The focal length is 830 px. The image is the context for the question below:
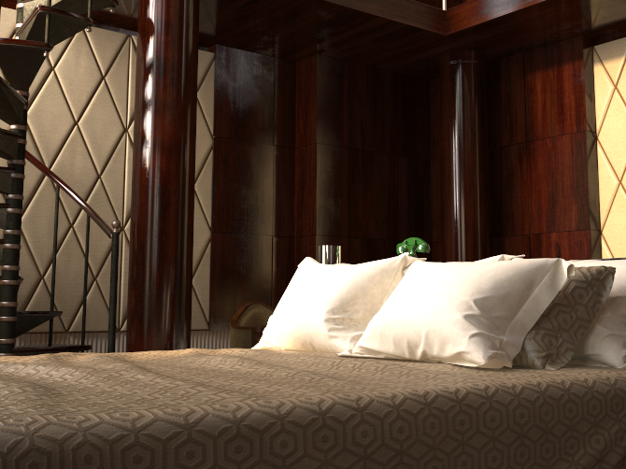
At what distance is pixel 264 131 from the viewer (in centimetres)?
550

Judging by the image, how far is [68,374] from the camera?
160cm

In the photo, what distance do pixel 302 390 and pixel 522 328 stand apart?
2.43 feet

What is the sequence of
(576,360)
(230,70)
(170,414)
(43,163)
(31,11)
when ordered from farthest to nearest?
(230,70), (43,163), (31,11), (576,360), (170,414)

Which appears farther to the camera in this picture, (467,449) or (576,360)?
(576,360)

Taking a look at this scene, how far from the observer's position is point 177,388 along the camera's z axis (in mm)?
1353

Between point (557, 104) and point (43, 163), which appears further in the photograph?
point (557, 104)

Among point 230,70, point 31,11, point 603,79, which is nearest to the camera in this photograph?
point 31,11

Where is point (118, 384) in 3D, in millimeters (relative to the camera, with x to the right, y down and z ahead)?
(-332, 255, 1440)

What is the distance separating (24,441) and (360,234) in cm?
469

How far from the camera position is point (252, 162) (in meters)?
5.42

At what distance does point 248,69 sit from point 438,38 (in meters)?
1.27

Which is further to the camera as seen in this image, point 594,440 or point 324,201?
point 324,201

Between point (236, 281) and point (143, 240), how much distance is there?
1373 mm

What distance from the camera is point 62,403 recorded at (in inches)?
47.7

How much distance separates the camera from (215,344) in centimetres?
520

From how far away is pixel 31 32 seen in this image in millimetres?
3804

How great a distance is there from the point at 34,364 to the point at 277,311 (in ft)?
2.95

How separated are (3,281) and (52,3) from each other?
1.33 meters

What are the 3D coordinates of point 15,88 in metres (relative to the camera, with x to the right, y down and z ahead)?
(-1.42, -0.70, 3.96)

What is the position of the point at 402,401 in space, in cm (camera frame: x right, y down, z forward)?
(15, 27, 136)

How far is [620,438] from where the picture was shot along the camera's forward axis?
1.67m

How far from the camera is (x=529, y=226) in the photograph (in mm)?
5327
